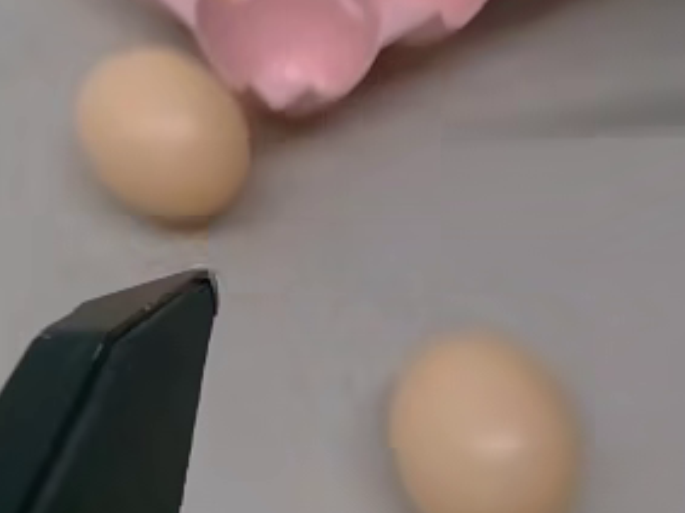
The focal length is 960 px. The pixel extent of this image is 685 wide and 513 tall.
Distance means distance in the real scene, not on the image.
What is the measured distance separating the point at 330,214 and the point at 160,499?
7.09 inches

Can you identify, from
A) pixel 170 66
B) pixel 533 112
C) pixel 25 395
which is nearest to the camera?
pixel 25 395

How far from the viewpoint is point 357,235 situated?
0.258 m

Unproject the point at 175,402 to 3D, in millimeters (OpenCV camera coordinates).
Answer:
(-16, 14, 92)

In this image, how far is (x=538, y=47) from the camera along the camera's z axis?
1.023 ft

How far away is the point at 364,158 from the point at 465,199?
3.2cm

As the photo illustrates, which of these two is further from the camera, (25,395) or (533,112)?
(533,112)

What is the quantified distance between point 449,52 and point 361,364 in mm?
122

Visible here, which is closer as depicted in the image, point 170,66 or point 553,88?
point 170,66

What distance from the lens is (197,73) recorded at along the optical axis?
0.783 ft

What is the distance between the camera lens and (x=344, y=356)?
9.23 inches

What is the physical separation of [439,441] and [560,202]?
108mm

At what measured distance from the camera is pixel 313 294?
24.6cm

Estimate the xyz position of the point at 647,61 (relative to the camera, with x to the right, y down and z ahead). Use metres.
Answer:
(0.102, -0.065, 0.310)

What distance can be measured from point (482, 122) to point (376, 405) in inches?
4.09

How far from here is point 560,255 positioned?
0.846ft

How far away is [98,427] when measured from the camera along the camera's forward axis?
0.237ft

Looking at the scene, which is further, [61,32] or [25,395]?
[61,32]

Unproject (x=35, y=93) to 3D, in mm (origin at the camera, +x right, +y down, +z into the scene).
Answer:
(-87, -47, 282)

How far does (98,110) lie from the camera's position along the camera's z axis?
0.232 metres

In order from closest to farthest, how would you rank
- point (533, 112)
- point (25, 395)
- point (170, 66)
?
point (25, 395) → point (170, 66) → point (533, 112)

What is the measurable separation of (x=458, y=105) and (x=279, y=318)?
0.096m

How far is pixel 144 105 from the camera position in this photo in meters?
0.231
